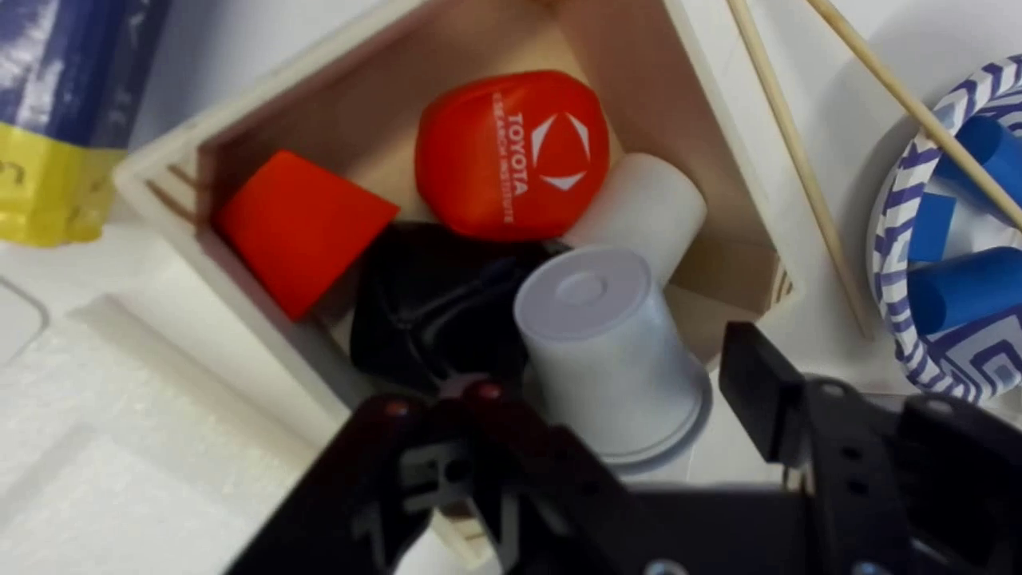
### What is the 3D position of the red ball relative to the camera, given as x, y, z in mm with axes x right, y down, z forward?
[0, -37, 162]

